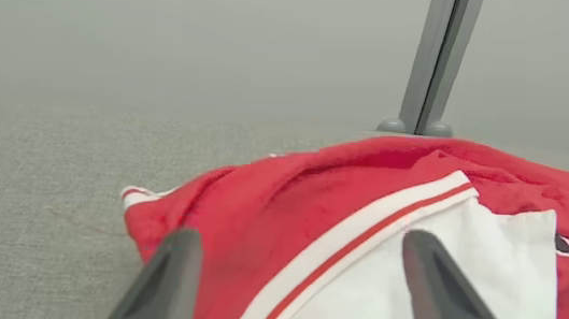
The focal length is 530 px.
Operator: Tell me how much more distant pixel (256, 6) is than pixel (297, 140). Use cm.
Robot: 26.3
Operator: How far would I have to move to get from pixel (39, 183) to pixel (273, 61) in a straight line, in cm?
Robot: 42.8
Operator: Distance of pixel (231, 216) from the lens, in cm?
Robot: 20.4
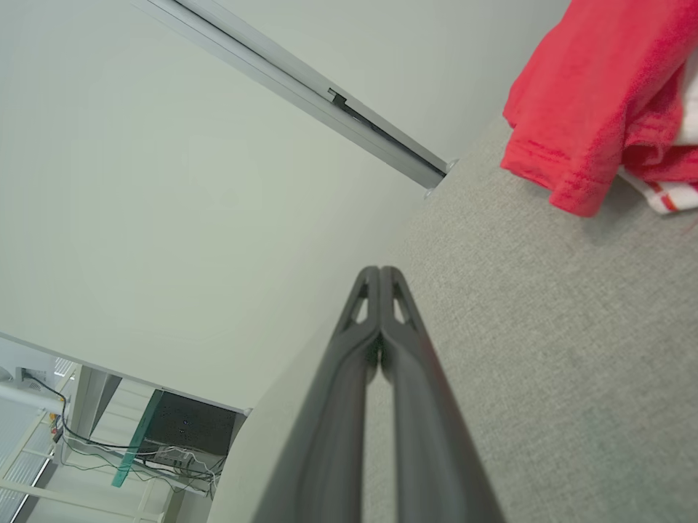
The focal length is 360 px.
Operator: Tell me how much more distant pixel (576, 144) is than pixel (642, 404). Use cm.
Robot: 3.9
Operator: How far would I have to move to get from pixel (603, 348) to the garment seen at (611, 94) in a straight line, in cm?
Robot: 11.1
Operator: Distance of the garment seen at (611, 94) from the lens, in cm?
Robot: 14.0
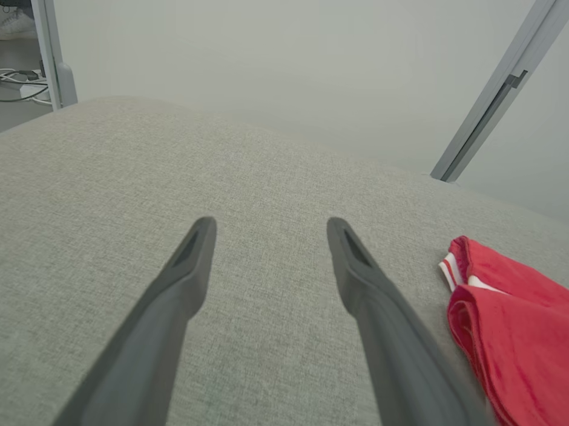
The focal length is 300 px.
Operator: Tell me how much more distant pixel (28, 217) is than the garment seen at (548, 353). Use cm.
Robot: 3.6
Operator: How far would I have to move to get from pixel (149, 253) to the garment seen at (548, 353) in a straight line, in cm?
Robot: 26.0
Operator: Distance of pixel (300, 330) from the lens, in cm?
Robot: 18.4
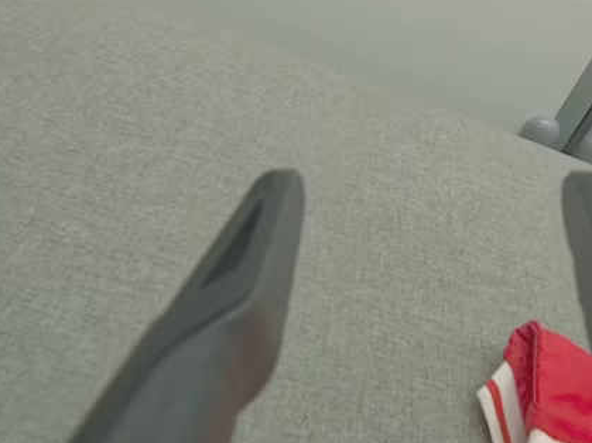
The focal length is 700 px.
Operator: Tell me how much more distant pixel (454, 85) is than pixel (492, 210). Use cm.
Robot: 36.3
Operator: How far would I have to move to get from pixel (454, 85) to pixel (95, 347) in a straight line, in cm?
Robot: 55.3
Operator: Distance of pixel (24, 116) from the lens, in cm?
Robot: 30.6
